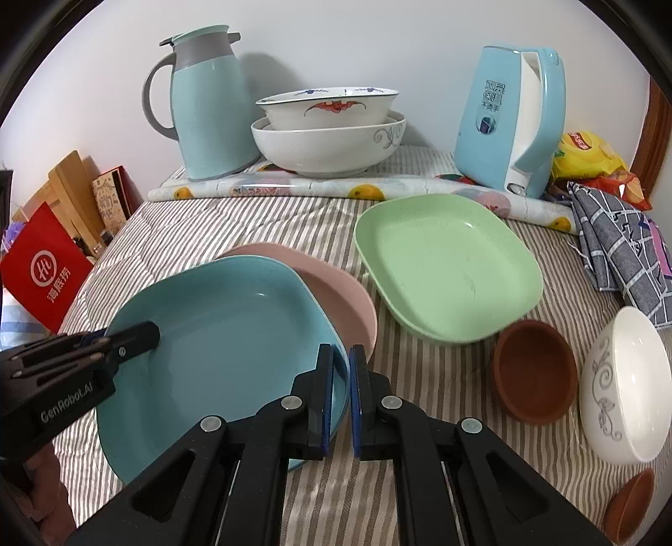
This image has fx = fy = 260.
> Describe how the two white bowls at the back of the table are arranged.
They are stacked, one sitting inside the other.
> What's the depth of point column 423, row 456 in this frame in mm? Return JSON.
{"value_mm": 53}
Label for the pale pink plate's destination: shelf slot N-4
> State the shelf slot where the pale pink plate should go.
Slot N-4
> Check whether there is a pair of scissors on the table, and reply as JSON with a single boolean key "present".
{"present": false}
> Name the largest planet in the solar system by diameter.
Jupiter
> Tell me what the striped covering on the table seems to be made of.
Woven fabric
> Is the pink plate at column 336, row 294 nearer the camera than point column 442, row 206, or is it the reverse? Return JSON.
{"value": "pink plate at column 336, row 294"}
